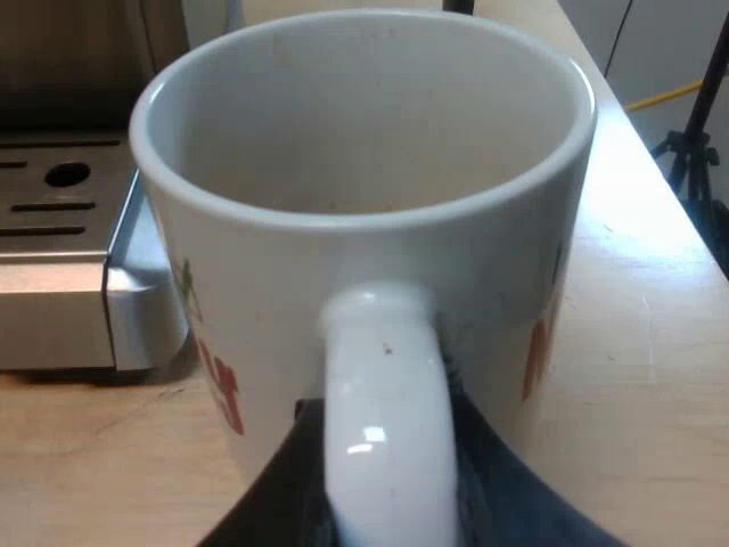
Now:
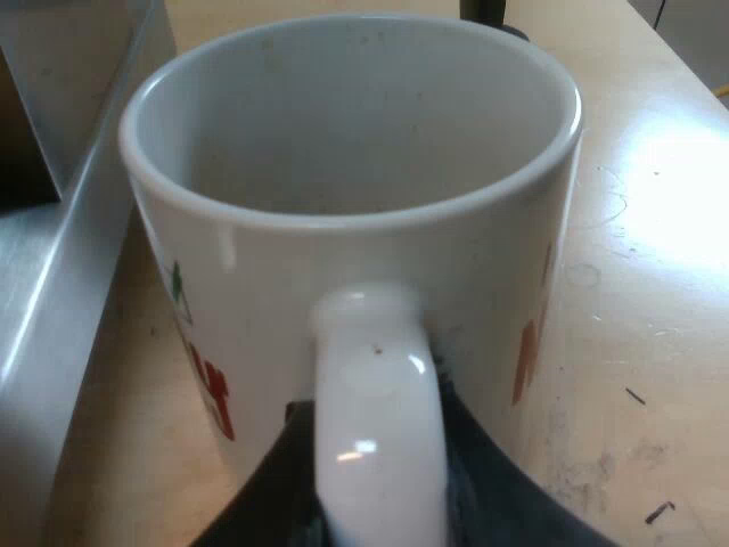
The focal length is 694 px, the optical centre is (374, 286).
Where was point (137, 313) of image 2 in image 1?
hidden
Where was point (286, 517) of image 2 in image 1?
on the gripper
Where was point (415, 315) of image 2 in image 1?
moved
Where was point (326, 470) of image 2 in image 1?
moved
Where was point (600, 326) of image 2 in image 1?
hidden
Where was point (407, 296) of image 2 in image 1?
moved
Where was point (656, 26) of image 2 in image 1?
[622, 28]
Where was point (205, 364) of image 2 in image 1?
on the gripper
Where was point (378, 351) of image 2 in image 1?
moved
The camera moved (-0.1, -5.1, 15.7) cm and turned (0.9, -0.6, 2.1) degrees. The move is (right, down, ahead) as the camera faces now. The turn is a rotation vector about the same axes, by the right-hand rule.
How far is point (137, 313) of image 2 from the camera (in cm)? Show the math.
Match in image 1: hidden, so can't triangulate
Estimated depth ≈ 23.5 cm
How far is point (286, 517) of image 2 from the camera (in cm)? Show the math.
Match in image 1: it moves with the camera, so can't triangulate
Estimated depth ≈ 7.1 cm
